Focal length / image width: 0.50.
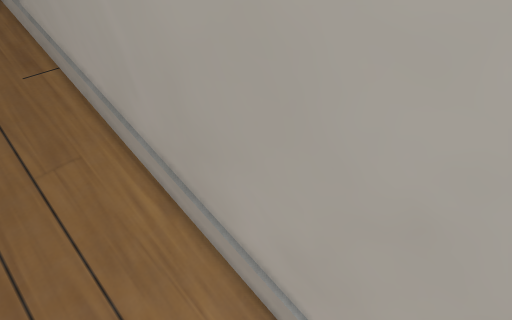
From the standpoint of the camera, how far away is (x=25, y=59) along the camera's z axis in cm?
101.2

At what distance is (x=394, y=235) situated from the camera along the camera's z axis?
0.815 feet

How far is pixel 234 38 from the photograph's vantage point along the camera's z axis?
26.6 cm

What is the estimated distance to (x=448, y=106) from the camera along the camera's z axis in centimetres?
16.2

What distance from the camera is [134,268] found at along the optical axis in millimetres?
650

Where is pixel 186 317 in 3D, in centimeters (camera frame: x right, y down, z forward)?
(-16.1, 36.4, 60.7)

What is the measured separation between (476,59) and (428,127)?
4.8cm

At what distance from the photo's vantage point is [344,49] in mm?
191

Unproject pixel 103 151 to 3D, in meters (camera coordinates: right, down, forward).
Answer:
(-0.481, -0.027, 0.830)

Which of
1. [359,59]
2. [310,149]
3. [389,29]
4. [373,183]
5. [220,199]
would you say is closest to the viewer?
[389,29]

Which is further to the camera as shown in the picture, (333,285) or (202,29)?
(333,285)

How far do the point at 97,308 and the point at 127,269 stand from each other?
0.094 meters

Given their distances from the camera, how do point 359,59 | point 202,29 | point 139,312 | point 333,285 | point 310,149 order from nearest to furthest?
point 359,59 → point 310,149 → point 202,29 → point 333,285 → point 139,312

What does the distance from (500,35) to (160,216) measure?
753 mm

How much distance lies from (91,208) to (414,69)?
0.803m

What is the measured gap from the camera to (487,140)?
15.7 centimetres

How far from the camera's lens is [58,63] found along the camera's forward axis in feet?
3.226

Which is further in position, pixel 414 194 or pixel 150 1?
pixel 150 1

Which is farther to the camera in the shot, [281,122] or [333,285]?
[333,285]

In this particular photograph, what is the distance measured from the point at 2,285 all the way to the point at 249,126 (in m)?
0.694

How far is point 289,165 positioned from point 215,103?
0.135 metres

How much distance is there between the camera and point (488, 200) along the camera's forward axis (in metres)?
0.174

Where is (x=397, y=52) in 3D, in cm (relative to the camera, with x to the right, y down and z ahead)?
(9.0, -6.8, 16.7)
